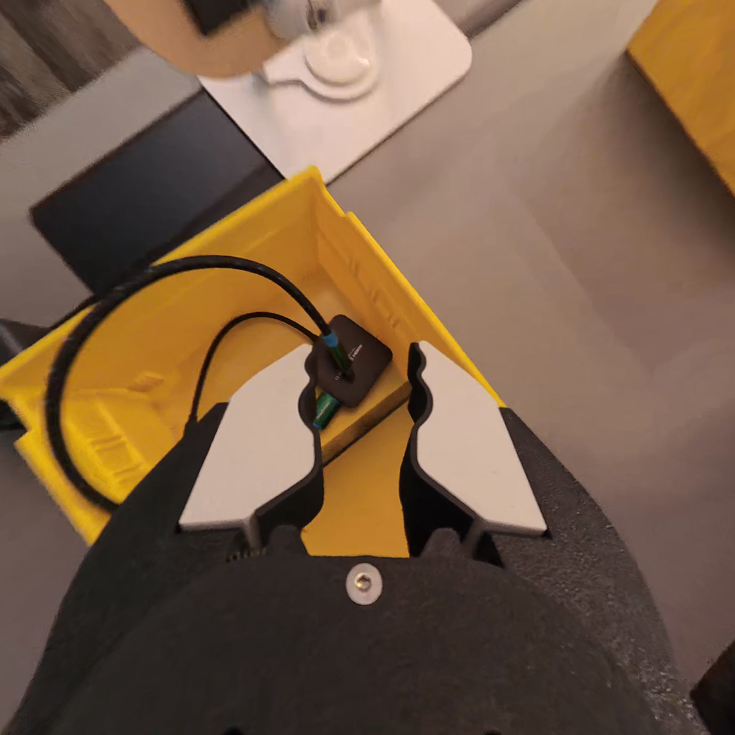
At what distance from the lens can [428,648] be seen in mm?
43

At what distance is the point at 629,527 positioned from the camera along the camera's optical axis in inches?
10.97

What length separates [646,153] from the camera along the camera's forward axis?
0.31 m

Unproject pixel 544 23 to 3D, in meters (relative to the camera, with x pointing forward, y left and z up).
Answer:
(0.310, -0.179, 0.346)

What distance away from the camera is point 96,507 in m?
0.16

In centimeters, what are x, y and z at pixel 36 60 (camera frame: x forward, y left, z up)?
(99.8, 107.2, 99.3)

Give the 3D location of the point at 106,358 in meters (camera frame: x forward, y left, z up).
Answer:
(0.197, 0.166, 0.006)

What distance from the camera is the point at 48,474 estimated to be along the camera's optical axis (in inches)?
6.09

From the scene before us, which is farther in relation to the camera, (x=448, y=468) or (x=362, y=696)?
(x=448, y=468)

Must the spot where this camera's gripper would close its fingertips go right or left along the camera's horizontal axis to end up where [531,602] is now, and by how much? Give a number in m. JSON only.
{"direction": "right", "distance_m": 0.027}

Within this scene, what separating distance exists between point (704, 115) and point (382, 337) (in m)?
0.38

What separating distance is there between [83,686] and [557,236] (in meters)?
0.38

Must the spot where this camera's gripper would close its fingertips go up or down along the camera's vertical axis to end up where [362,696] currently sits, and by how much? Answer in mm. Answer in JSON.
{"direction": "down", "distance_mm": 50}

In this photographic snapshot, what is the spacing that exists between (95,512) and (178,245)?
0.21 meters

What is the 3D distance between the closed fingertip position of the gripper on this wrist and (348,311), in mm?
136

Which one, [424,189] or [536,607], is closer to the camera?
[536,607]

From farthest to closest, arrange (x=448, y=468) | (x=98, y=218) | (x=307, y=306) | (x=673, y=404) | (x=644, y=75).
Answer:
(x=644, y=75) > (x=673, y=404) > (x=98, y=218) > (x=307, y=306) > (x=448, y=468)

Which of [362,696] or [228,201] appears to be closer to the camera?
[362,696]

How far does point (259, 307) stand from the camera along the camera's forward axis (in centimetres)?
26.4

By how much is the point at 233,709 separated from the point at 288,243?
0.23 m

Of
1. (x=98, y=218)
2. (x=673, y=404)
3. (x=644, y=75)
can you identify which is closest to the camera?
(x=98, y=218)

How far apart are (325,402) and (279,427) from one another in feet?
0.55

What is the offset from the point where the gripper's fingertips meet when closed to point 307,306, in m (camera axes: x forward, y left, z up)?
(0.061, 0.039, 0.032)

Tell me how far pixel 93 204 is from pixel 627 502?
0.54 m

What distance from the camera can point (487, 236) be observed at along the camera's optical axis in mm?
291

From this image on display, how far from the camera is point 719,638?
0.28 metres

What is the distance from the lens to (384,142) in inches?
11.45
